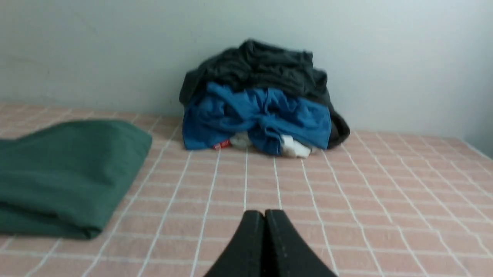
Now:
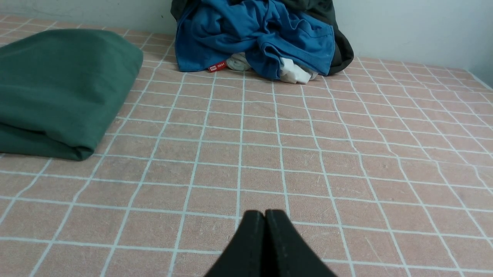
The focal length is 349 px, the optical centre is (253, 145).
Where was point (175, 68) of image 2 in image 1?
[182, 147]
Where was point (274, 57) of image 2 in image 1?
[275, 135]
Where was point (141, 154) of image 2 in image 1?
[148, 232]
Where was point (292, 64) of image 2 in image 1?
[292, 140]
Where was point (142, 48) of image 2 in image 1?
[151, 130]
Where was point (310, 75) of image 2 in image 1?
[310, 150]
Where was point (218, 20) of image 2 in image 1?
[222, 106]
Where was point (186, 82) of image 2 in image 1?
[191, 160]
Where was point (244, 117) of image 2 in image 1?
[247, 192]
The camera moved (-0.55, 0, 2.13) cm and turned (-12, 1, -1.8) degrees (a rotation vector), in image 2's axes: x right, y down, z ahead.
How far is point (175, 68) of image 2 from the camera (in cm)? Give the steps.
Same point in image 1: (182, 147)
Lens distortion: small
With the camera's turn undone = (182, 147) rotated by (12, -1, 1.8) degrees = (175, 70)
Parallax in y = 70 - 68 = 2 px, too small to triangulate
Depth: about 59.1 cm
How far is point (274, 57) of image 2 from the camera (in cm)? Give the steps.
Same point in image 1: (275, 135)
Lens distortion: small
With the camera's turn undone = (275, 135) rotated by (12, -1, 1.8) degrees = (271, 61)
Parallax in y = 61 - 57 = 4 px, too small to triangulate
Depth: about 56.0 cm
